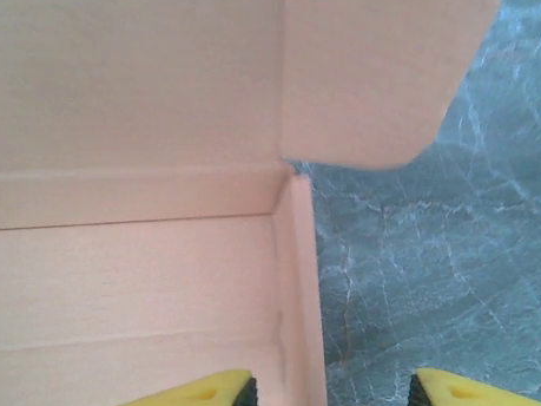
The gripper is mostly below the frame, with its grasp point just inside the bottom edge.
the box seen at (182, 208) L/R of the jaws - left
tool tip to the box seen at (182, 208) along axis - 3.0 inches
